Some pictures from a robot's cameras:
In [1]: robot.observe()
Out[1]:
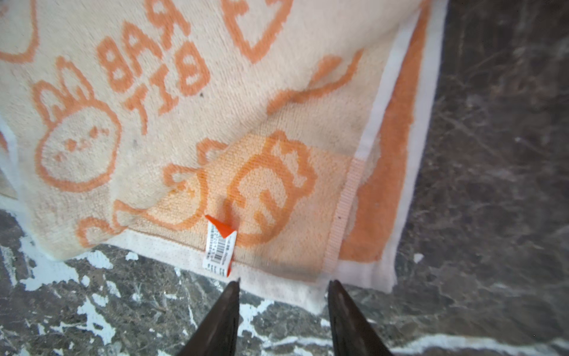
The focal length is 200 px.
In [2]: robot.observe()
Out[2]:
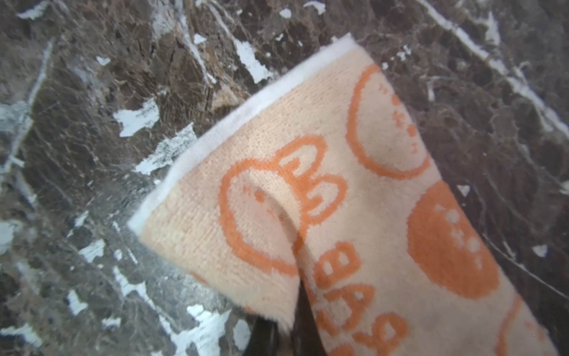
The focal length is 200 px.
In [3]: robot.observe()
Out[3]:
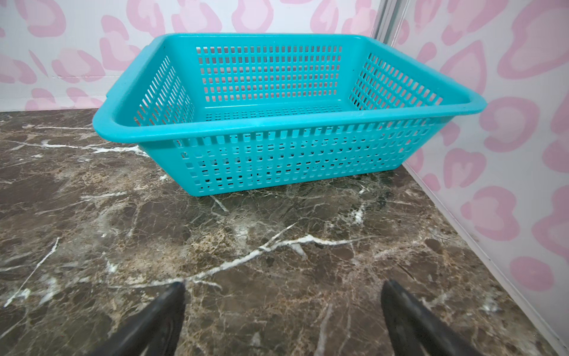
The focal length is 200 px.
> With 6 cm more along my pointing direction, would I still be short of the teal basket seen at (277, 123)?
yep
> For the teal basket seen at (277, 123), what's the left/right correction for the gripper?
0.2 cm left
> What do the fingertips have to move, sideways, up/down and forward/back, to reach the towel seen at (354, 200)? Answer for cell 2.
3.5 cm right, 3.6 cm up and 1.7 cm forward
